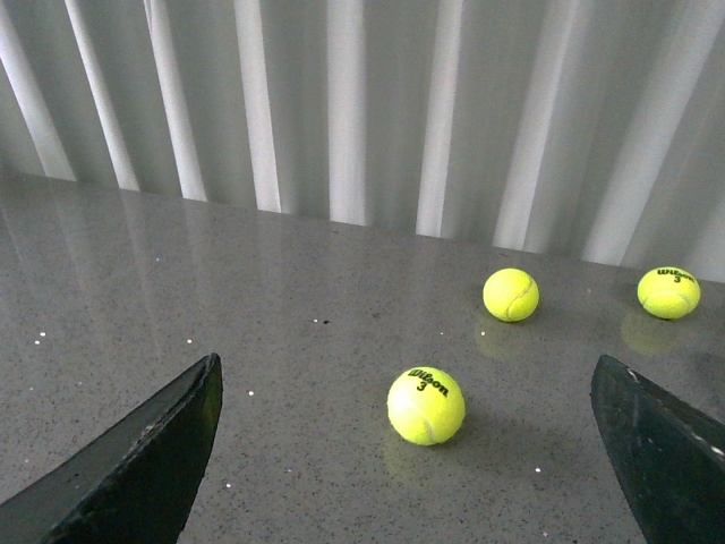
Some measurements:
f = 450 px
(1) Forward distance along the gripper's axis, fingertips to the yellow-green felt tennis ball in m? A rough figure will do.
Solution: Approx. 0.20 m.
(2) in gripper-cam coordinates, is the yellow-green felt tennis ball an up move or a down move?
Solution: Down.
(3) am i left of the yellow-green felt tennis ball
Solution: Yes.
